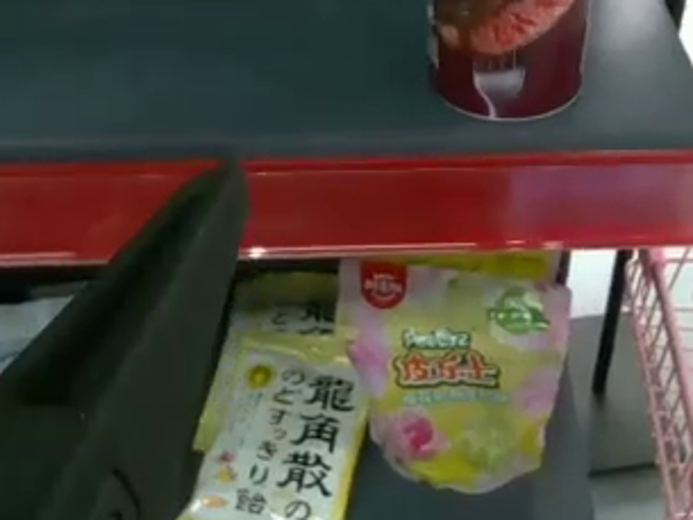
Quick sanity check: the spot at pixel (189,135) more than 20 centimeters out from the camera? Yes.
